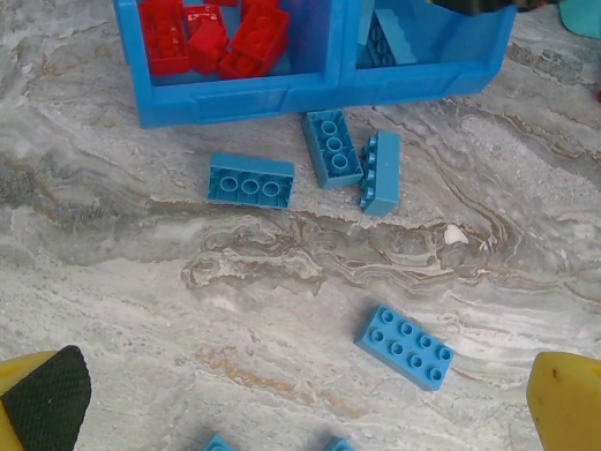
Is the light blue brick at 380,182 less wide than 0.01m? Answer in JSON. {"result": false}
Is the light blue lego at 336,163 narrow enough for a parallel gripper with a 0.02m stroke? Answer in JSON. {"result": false}
